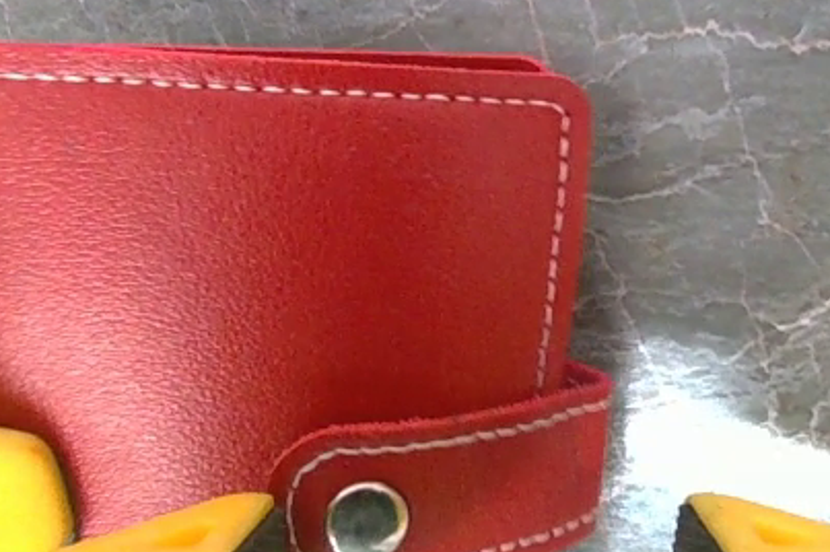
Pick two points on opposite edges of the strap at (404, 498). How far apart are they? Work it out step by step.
True span ≈ 4.0 cm
Edges: (289, 529), (604, 446)
Apparent span = √((604 − 289)² + (529 − 446)²) = 326 px
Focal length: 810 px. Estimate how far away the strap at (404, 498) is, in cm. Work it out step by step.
Distance from the camera = focal length × true span / apparent span = 810 × 4.0 / 326 = 9.9 cm
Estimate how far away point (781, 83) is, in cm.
9.6
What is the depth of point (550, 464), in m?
0.099
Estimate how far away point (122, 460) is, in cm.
9.6
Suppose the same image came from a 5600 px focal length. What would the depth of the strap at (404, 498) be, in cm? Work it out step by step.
Distance from the camera = focal length × true span / apparent span = 5600 × 4.0 / 326 = 68.7 cm
